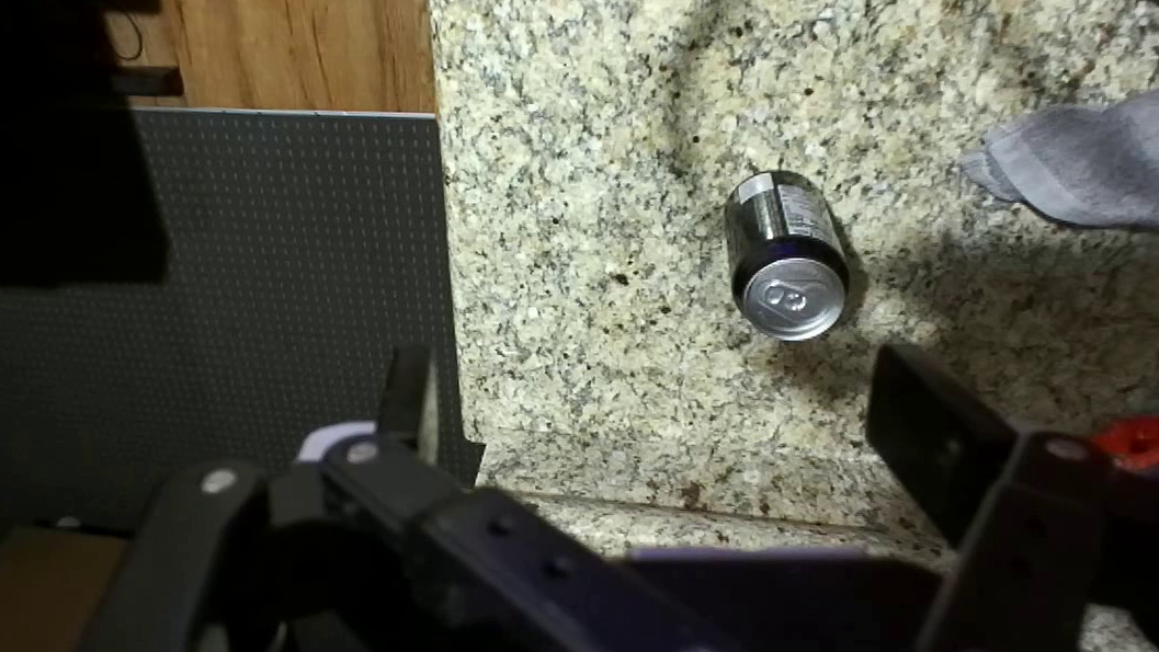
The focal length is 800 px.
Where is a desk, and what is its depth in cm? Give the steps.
Position in the image: (591, 179)
Opposite edges: (447, 235), (1152, 235)
Size in the image = 1152 − 447 = 705 px
True size ≈ 46.9 cm
Depth = focal length × true size / size in the image = 800 × 46.9 / 705 = 53.2 cm
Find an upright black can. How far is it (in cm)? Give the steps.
Position in the image: (787, 256)
Opposite edges: (727, 263), (848, 247)
Size in the image = √((848 − 727)² + (263 − 247)²) = 122 px
True size ≈ 6.7 cm
Depth = focal length × true size / size in the image = 800 × 6.7 / 122 = 43.9 cm
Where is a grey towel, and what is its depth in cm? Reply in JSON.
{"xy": [1117, 164], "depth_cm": 44.3}
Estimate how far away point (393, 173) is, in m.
1.553
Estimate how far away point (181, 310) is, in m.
1.833
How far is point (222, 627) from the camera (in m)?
0.084
